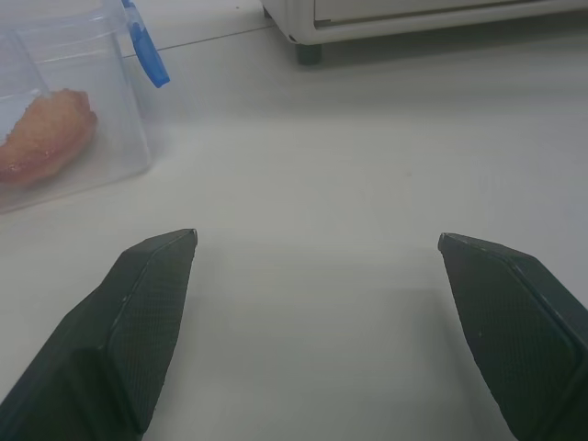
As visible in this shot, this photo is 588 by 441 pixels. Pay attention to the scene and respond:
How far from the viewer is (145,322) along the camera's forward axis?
0.221 ft

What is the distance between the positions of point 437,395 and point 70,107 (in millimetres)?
176

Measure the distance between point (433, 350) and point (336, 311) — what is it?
0.093 feet

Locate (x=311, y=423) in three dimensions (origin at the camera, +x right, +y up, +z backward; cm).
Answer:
(0.4, -4.9, -8.8)

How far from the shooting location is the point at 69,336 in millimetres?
57

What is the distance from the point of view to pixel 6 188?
0.476 feet

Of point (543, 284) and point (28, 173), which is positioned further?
point (28, 173)

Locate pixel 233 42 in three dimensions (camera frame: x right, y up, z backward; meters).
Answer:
(-0.045, 0.135, -0.271)

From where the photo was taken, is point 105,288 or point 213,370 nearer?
point 105,288

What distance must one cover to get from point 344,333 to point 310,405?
0.022 meters

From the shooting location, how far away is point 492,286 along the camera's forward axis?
0.246 feet

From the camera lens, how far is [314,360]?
0.098 meters

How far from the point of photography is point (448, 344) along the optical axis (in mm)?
98

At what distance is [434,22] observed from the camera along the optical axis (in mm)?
207

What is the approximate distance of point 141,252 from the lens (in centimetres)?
7.5

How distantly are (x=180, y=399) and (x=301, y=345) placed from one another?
0.034m

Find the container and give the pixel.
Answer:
(119, 138)

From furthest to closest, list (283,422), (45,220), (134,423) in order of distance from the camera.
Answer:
(45,220) → (283,422) → (134,423)
